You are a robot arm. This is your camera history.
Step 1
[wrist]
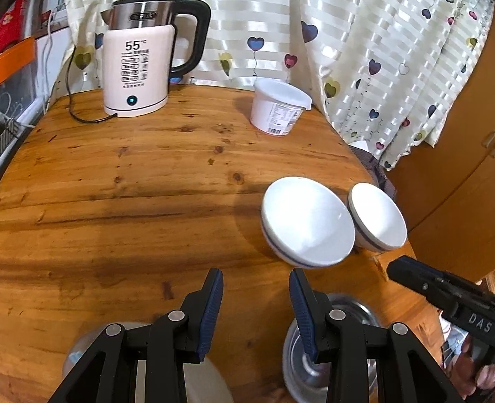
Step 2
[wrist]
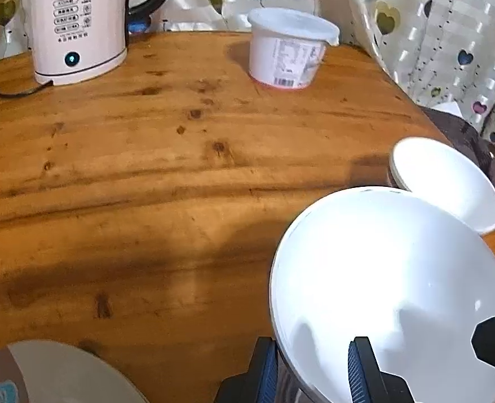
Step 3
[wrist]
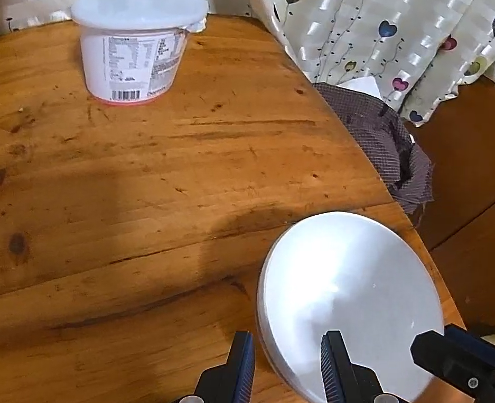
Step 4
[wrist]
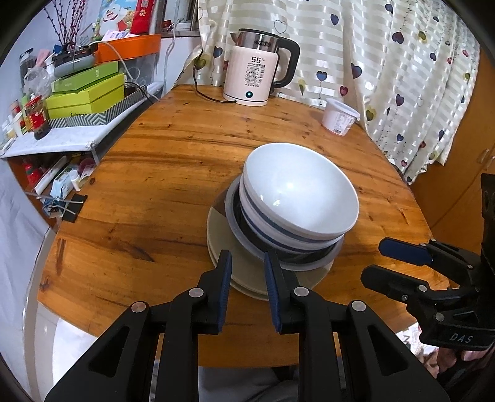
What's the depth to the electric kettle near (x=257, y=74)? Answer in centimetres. 43
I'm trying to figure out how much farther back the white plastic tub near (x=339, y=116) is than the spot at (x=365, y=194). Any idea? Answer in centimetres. 12
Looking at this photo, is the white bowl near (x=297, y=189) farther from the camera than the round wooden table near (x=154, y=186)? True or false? False
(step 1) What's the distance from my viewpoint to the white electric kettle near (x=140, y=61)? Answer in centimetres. 28
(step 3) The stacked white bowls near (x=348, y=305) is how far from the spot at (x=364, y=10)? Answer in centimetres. 68
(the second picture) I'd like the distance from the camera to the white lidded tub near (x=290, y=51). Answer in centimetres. 39
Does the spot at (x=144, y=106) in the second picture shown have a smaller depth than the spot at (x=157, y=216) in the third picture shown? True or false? False
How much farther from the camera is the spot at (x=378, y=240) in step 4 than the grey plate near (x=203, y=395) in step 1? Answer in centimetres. 15
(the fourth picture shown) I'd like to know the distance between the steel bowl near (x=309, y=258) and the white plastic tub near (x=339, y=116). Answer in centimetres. 48
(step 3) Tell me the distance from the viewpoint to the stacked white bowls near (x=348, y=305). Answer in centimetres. 16
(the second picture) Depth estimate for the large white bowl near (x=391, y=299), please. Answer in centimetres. 15
